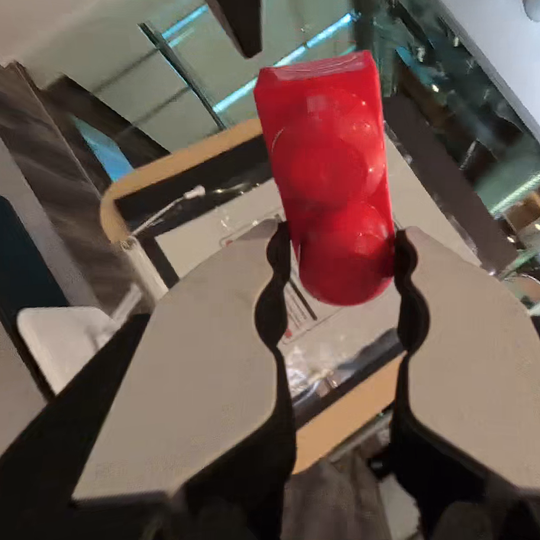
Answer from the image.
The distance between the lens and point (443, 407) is 7.2 cm.
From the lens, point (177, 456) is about 7.2 cm away.
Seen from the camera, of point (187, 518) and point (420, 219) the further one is point (420, 219).
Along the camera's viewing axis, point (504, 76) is 260.2 cm out.
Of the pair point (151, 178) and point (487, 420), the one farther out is point (151, 178).
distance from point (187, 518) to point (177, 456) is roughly 0.8 cm
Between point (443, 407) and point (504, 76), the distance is 312.6 cm.
